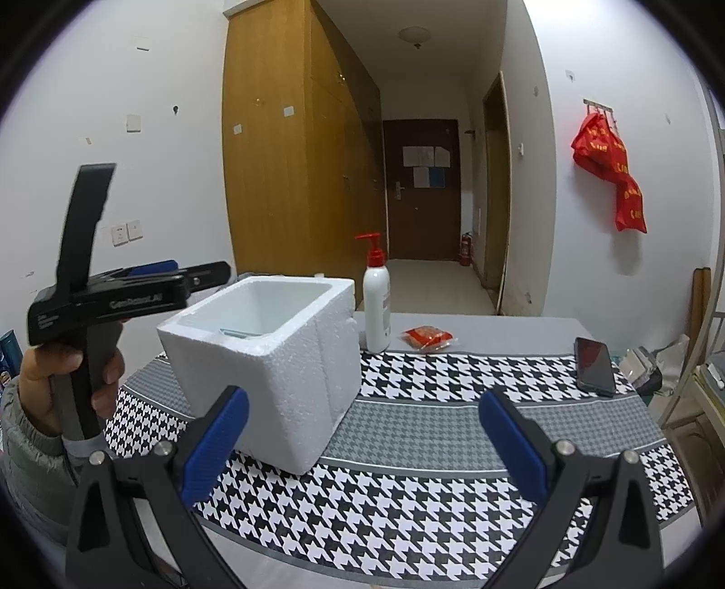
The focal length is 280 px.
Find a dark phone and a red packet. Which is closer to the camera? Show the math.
Dark phone: pixel (595, 365), depth ≈ 35.0 cm
Red packet: pixel (428, 338), depth ≈ 47.2 cm
Depths: 35.0 < 47.2
Answer: dark phone
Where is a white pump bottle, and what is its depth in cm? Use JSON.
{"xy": [377, 299], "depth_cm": 44.1}
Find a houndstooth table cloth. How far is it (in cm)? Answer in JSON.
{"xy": [408, 499], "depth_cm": 22.7}
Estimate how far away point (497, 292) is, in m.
2.550
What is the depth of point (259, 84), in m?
1.165
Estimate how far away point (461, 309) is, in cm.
239.4
